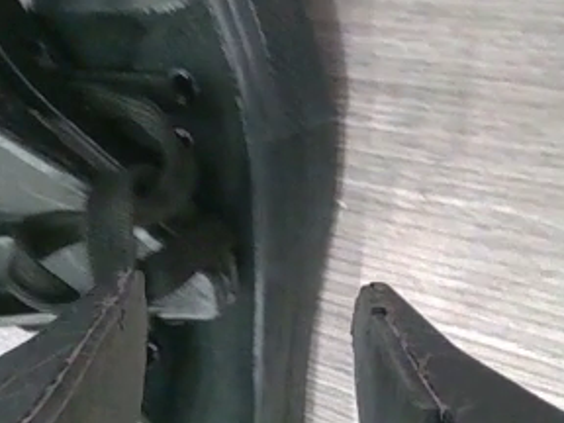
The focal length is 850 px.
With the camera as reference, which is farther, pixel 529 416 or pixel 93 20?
pixel 93 20

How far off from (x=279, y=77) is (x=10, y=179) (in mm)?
73

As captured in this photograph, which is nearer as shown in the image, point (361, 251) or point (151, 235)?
point (151, 235)

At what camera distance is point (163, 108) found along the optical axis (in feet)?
0.726

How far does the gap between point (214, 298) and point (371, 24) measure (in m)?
0.084

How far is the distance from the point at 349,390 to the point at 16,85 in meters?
0.130

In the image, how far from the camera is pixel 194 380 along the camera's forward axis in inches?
9.42

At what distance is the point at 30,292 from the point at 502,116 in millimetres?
127

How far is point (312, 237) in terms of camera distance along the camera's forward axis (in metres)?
0.238

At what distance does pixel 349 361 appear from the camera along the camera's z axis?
25.4 cm

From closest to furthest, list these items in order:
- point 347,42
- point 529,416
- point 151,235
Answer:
point 529,416, point 151,235, point 347,42

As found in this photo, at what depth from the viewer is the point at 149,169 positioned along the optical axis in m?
0.218

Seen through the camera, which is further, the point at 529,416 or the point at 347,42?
the point at 347,42

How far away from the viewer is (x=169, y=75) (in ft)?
0.711

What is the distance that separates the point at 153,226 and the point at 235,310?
3.7 centimetres

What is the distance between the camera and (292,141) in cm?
22.1

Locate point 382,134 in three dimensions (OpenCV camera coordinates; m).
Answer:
(0.027, -0.021, 0.231)

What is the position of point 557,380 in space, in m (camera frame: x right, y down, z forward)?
(0.070, 0.043, 0.218)

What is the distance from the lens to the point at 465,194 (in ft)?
0.725

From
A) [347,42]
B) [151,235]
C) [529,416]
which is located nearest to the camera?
[529,416]

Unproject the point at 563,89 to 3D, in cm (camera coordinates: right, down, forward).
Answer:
(6.6, -2.9, 20.1)

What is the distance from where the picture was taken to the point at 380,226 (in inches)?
9.38

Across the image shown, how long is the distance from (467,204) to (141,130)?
8.8cm
